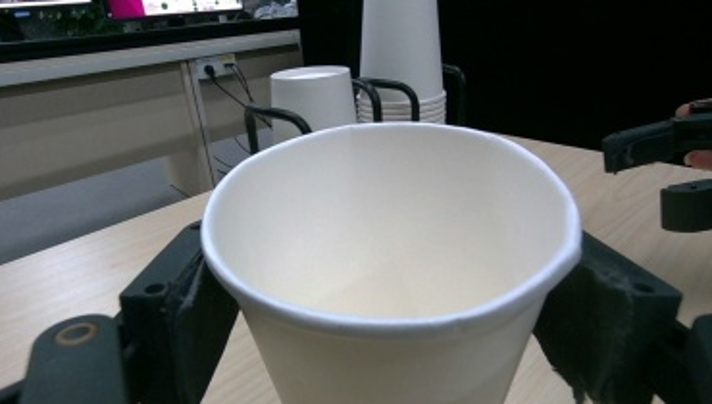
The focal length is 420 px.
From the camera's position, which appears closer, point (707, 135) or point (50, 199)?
point (707, 135)

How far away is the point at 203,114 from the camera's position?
165.6 cm

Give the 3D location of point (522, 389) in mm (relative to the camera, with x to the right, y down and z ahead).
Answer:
(86, 97, 215)

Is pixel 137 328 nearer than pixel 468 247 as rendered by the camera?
Yes

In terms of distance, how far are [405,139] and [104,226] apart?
78.43 inches

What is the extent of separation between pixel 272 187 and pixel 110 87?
1.603 meters

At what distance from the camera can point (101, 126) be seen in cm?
142.6

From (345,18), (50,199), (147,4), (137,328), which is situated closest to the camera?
(137,328)

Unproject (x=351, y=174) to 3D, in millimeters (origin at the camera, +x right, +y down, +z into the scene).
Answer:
(-1, -7, 113)

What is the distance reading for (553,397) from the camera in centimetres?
21.0

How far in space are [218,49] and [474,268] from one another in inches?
66.55

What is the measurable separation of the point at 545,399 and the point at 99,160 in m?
1.621

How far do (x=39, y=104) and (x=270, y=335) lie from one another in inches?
63.21

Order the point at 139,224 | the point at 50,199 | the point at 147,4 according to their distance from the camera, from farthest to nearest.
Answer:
the point at 50,199, the point at 147,4, the point at 139,224

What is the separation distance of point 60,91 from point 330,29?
898 mm

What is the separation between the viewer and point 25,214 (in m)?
1.906

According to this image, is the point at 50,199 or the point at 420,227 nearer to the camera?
the point at 420,227

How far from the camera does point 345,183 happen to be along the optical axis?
0.113 metres

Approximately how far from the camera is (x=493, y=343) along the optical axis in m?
0.060

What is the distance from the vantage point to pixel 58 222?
1817 mm

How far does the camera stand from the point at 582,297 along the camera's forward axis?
0.076 meters

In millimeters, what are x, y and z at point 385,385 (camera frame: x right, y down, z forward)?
(4, 27, 60)

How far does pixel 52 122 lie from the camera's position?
4.346 ft
